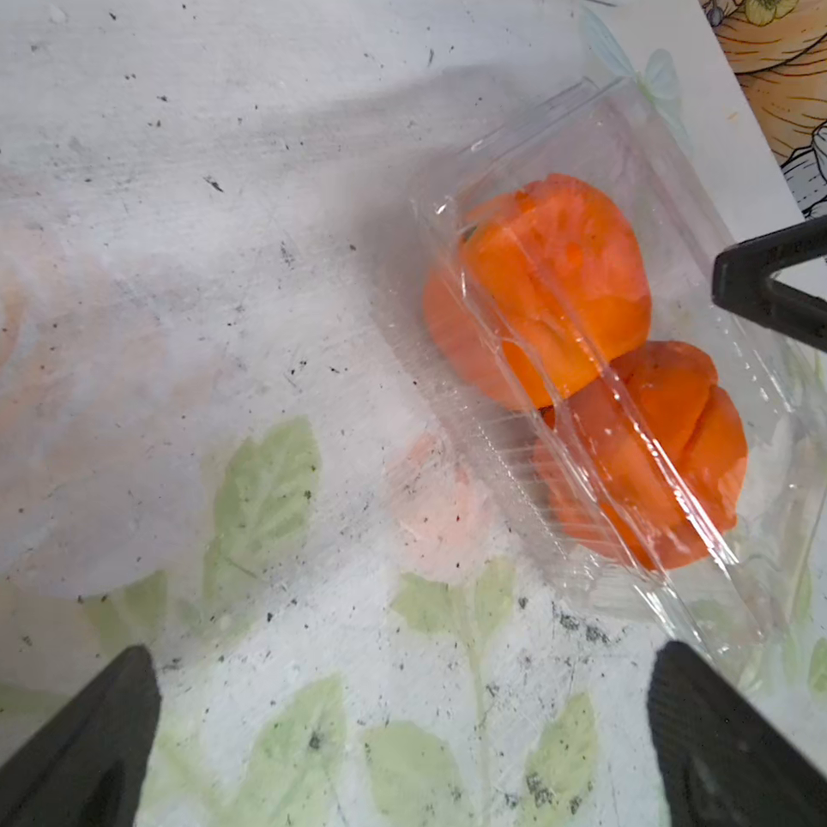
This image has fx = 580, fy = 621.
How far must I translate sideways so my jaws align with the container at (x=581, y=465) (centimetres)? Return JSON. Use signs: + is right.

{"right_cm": 5.5}

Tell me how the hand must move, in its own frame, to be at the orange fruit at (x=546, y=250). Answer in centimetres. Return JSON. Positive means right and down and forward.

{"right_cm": 4.4, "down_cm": -3.1, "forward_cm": 12.1}

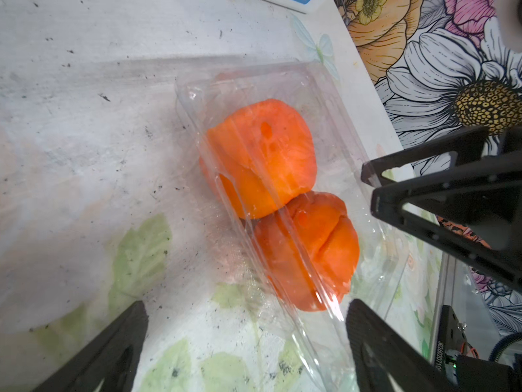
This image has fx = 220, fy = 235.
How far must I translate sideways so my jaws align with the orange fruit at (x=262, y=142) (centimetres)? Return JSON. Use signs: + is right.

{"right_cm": 0.8}

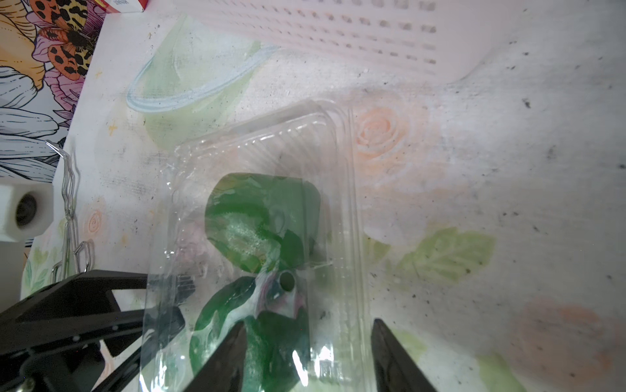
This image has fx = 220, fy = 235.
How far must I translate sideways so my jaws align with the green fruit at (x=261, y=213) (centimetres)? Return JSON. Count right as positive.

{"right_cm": -2.9}

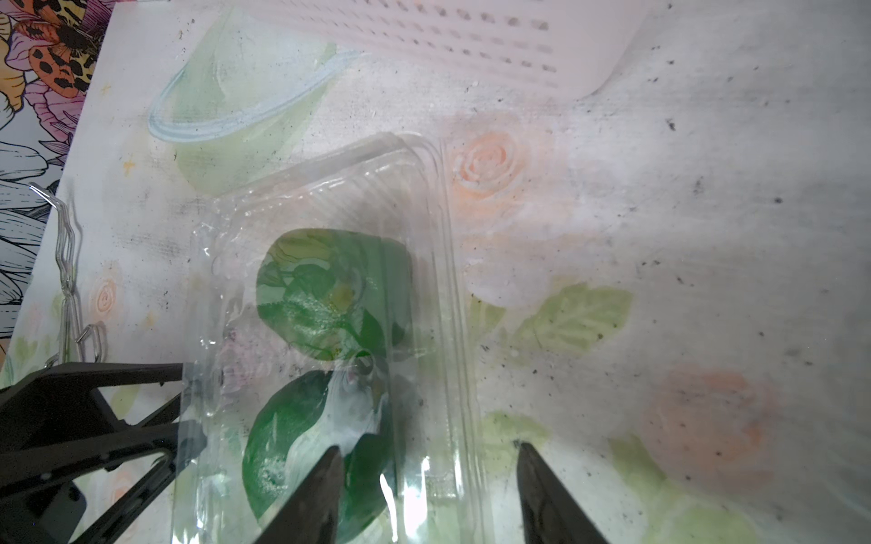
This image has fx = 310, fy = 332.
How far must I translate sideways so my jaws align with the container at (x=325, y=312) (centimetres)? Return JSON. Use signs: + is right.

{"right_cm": -4.7}

